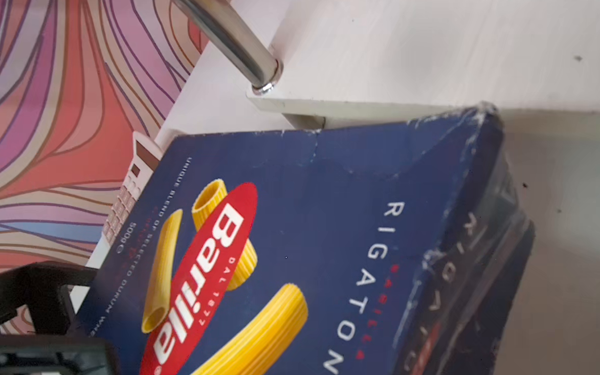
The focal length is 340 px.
> What distance is the spot at pixel 189,360 from the camera at?
a) 59 mm
b) 121 mm
c) 248 mm
b) 121 mm
> Which is further off, the spot at pixel 320,163 or the spot at pixel 467,26?
a) the spot at pixel 320,163
b) the spot at pixel 467,26
b) the spot at pixel 467,26
> distance from camera to the spot at pixel 443,284?
a) 144 mm
b) 80 mm
b) 80 mm
> Camera-to-spot at pixel 368,261 range?
a) 56 mm
b) 92 mm
b) 92 mm
> Which is at a greater distance from the camera, the spot at pixel 360,366 or the spot at pixel 475,38?
a) the spot at pixel 360,366
b) the spot at pixel 475,38
b) the spot at pixel 475,38
